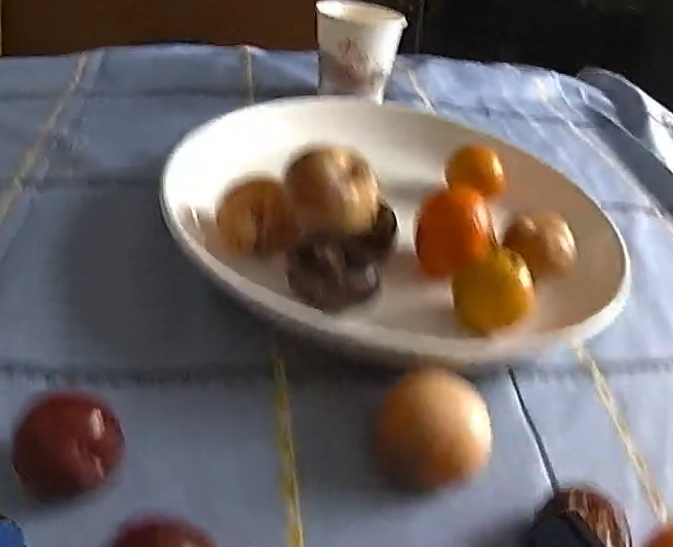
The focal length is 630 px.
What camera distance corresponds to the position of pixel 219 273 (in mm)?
259

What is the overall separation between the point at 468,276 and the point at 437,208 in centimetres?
4.3

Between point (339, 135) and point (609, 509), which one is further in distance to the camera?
point (339, 135)

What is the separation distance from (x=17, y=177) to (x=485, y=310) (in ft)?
0.99

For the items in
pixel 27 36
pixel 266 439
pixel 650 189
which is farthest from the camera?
pixel 27 36

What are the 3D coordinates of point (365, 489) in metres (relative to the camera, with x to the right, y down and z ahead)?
(0.012, 0.079, 0.225)

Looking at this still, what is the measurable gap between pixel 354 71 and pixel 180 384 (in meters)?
0.33

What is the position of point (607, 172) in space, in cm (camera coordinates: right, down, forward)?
(23.5, -9.1, 50.8)

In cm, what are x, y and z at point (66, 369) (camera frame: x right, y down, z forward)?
(-11.5, 4.0, 24.9)

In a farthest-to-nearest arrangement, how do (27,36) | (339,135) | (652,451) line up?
(27,36) > (339,135) > (652,451)

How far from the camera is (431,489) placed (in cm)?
22.7

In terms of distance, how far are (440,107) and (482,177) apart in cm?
19.9

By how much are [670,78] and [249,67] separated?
1.25 m

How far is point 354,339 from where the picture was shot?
0.783 ft

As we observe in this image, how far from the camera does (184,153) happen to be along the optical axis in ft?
1.12

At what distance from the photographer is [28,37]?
3.708 feet

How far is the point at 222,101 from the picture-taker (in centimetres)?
50.5

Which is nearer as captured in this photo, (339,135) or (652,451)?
(652,451)

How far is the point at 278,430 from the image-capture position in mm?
240

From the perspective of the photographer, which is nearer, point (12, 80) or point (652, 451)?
point (652, 451)

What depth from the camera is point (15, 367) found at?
244mm

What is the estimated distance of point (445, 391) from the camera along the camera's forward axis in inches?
8.93

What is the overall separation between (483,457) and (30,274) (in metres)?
0.23
